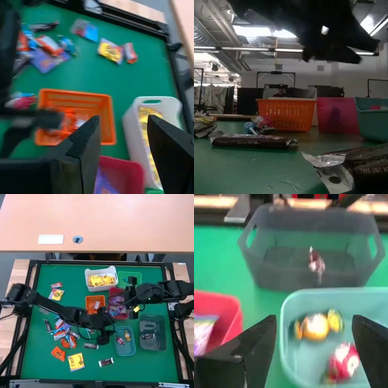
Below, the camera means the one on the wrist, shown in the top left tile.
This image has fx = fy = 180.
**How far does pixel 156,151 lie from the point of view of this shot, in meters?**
The depth is 0.089 meters.

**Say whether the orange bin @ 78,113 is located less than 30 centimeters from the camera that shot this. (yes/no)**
no

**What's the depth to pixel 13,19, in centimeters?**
Around 18.3 centimeters.

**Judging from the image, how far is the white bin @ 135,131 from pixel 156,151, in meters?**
About 0.296 meters, straight-line.

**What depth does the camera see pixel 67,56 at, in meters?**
That's 0.481 meters.

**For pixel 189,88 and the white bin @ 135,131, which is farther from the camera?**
Farther: pixel 189,88

